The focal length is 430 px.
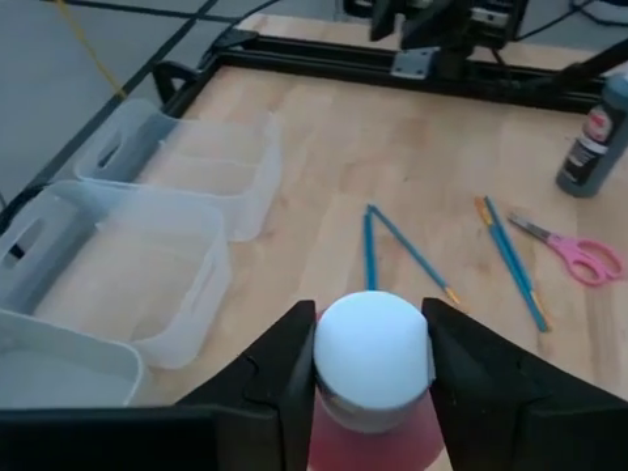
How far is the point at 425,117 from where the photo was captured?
600mm

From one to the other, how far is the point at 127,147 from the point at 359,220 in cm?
29.5

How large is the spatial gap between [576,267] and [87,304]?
51.0 centimetres

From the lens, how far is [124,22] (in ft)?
8.78

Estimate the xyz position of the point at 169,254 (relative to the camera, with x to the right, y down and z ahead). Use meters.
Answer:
(-0.158, 0.021, 0.469)

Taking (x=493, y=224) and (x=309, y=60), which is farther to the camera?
(x=309, y=60)

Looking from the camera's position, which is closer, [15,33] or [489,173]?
[489,173]

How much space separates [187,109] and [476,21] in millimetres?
414

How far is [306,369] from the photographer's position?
81 mm

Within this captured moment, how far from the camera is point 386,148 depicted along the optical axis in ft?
1.85

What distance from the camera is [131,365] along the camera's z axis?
1.137ft

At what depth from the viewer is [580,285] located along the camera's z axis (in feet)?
1.39

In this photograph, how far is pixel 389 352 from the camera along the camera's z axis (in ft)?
0.28

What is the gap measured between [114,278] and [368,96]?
1.408 feet

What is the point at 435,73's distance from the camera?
24.83 inches

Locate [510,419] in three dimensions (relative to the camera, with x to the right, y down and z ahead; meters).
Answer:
(0.029, 0.027, 0.060)

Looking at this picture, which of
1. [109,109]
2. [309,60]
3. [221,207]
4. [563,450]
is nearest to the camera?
[563,450]
